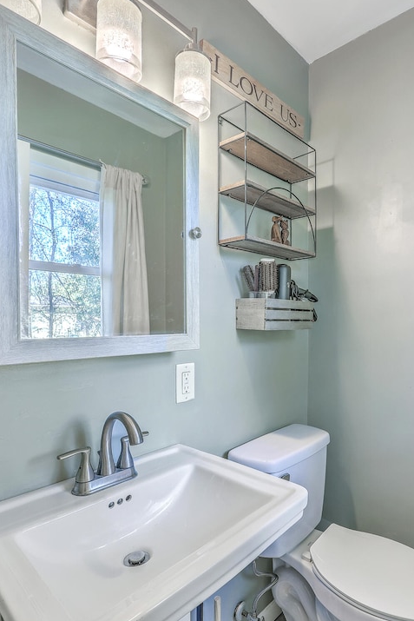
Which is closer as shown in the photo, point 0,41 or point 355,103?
point 0,41

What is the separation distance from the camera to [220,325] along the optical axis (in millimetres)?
1322

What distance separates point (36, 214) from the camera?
2.84ft

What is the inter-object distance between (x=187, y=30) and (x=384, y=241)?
1036 millimetres

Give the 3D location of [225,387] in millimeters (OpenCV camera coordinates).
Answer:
(73, 299, 1327)

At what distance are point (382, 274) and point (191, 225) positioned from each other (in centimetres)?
88

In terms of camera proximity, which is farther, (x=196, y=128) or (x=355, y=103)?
(x=355, y=103)

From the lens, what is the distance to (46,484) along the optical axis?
2.80 ft

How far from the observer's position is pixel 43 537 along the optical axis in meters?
0.72

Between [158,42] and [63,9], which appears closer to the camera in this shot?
[63,9]

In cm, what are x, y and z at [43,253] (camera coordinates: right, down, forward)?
(-37, -13, 87)

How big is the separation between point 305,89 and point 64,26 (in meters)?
1.25

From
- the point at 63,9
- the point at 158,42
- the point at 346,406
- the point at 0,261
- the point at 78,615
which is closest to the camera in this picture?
the point at 78,615

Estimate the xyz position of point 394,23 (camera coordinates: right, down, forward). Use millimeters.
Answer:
(781, -1170, 1567)

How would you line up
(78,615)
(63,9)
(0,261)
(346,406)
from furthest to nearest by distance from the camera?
(346,406)
(63,9)
(0,261)
(78,615)

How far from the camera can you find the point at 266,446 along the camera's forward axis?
1.31m

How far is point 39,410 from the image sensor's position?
0.86 meters

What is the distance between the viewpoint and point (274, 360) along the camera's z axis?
1.56m

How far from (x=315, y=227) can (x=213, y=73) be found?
2.58 feet

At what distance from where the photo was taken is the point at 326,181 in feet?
5.71

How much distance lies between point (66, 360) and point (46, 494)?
0.32 m

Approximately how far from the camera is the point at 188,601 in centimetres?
54

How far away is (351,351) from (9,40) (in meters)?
1.50
